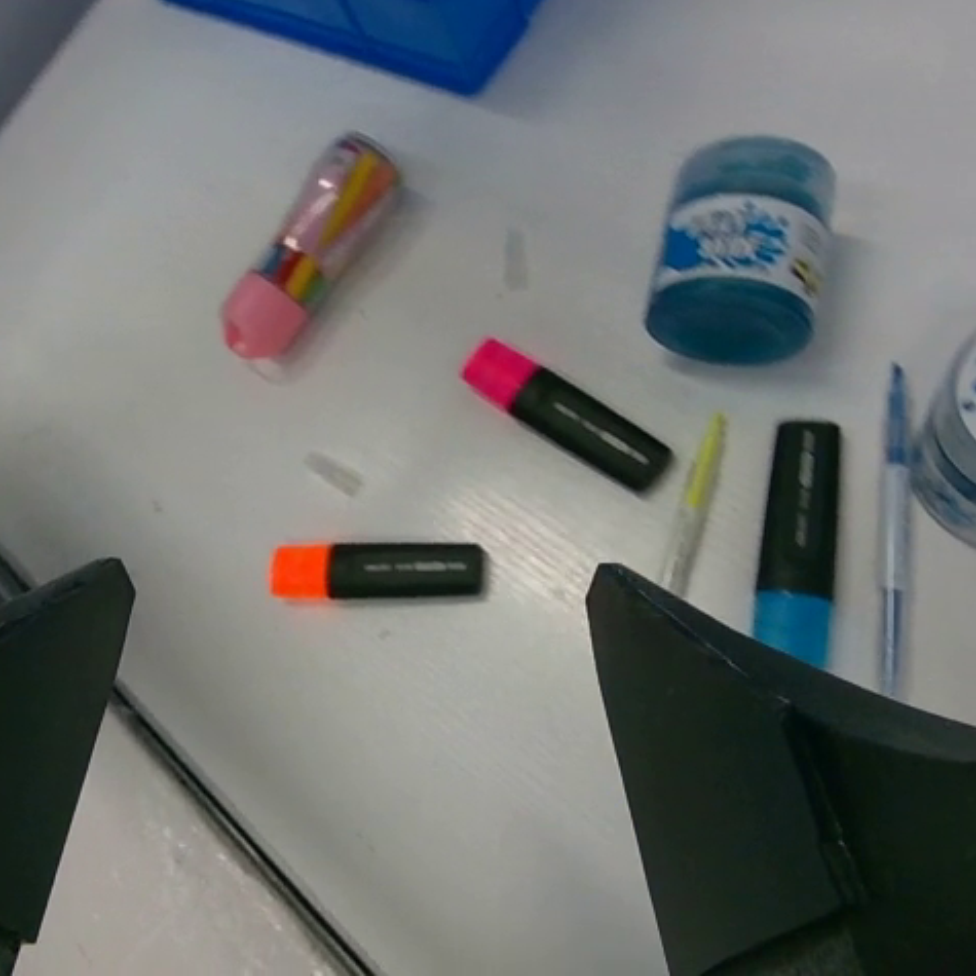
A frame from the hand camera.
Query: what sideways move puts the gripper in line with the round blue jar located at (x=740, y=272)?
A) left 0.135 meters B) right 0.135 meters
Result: B
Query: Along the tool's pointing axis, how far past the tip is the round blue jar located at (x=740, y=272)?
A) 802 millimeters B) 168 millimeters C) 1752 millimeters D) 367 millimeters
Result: B
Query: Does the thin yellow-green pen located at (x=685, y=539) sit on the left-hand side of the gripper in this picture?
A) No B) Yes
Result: A
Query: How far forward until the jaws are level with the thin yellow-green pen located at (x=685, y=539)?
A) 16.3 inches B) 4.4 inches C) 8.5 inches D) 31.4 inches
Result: B
